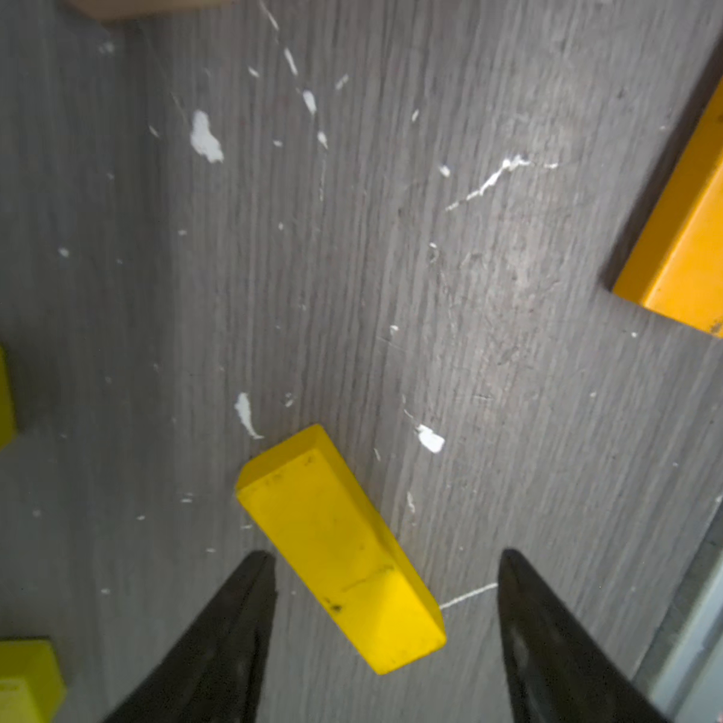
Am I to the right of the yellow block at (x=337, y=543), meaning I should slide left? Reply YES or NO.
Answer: YES
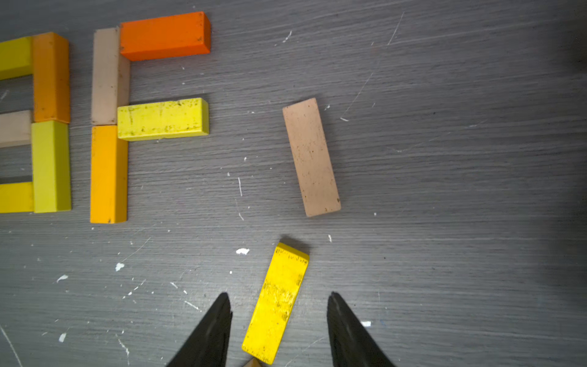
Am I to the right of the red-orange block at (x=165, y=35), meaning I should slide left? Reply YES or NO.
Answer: YES
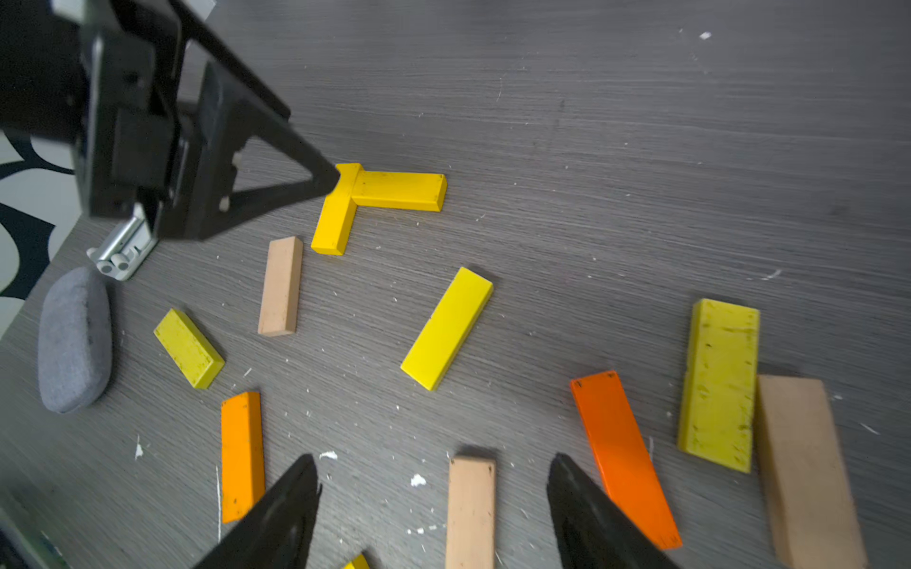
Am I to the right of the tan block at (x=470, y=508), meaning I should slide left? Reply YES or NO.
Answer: NO
